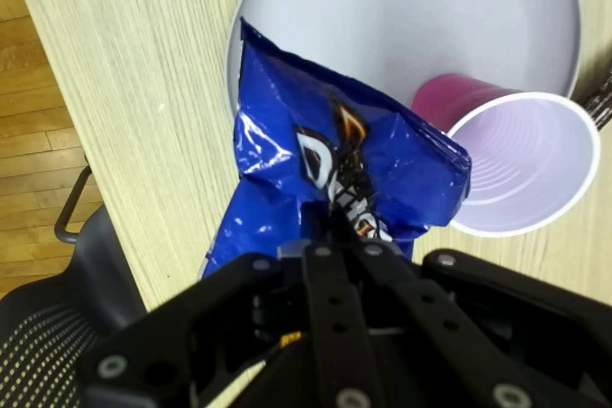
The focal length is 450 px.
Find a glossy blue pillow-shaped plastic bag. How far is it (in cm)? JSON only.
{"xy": [339, 151], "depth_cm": 15.1}
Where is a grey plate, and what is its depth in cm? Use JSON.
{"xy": [399, 26], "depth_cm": 34.4}
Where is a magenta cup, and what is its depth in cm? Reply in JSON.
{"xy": [526, 133], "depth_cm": 28.4}
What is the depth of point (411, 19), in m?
0.34
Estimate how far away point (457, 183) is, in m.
0.16
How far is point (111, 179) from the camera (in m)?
0.44
